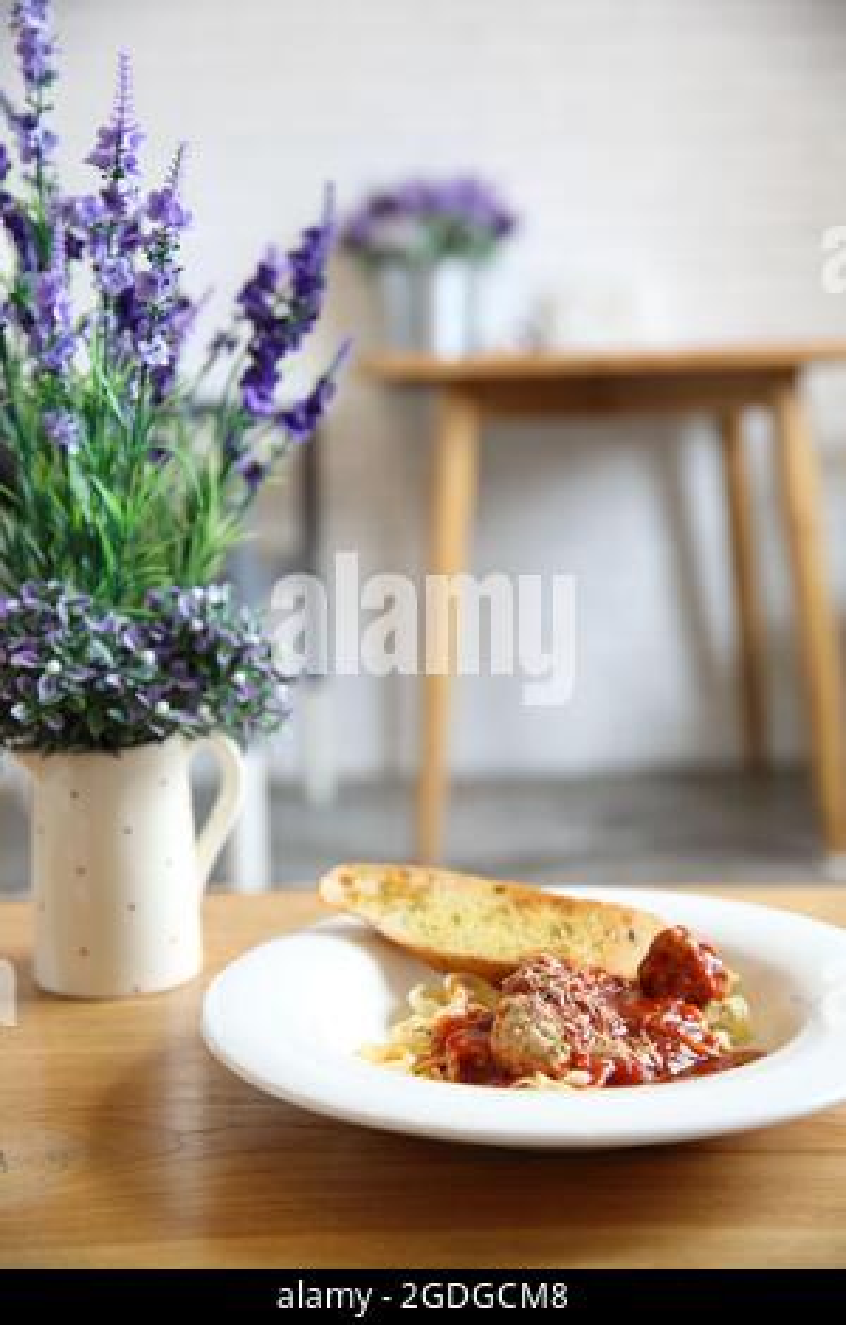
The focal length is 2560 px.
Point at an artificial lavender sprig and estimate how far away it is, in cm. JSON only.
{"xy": [114, 193], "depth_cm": 121.1}
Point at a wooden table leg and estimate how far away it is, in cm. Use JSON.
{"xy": [446, 624], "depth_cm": 317.2}
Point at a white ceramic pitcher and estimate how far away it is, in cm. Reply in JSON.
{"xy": [122, 864], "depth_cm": 132.9}
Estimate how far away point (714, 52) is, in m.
3.647
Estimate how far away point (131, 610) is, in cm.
129.8
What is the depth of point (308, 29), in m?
3.610
